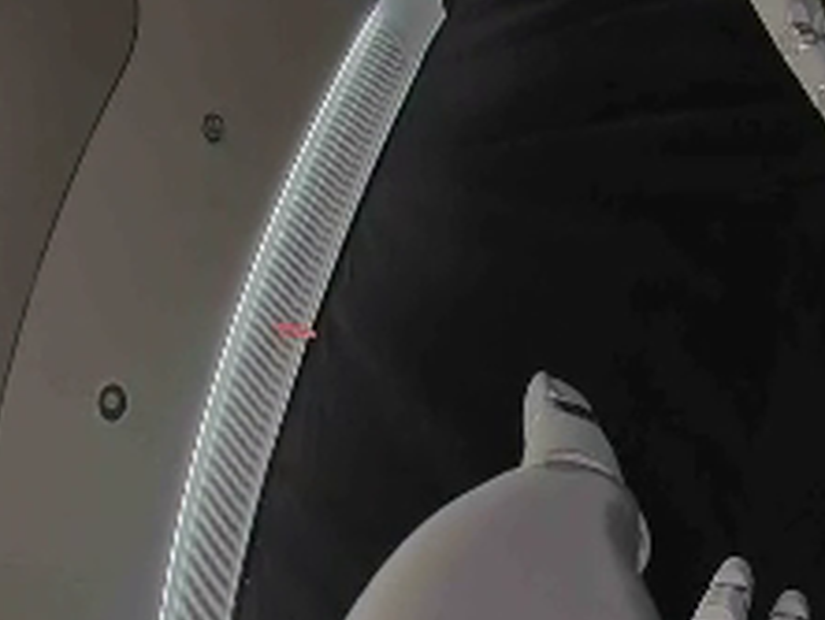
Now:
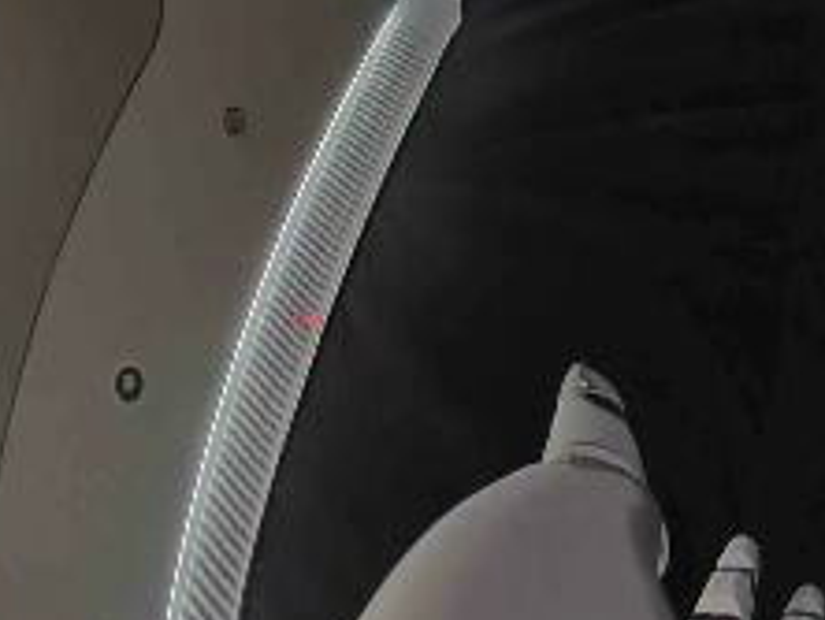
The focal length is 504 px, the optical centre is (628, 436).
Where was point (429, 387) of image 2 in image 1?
[416, 398]
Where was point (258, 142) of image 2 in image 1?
[237, 150]
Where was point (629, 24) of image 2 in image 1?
[616, 21]
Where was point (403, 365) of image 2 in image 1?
[389, 375]
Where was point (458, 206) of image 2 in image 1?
[443, 210]
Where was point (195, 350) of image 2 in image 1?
[178, 363]
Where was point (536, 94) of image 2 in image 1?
[521, 94]
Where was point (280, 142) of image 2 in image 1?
[261, 148]
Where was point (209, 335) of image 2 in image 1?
[193, 348]
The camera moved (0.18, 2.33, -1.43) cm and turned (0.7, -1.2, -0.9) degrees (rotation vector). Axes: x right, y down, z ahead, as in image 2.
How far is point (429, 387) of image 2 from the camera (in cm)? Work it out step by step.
In image 1: (416, 398)
Lens distortion: too large to triangulate
Depth by eye: about 97.5 cm
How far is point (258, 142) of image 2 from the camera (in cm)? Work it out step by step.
In image 1: (237, 150)
Lens distortion: too large to triangulate
Depth by eye: about 104.1 cm
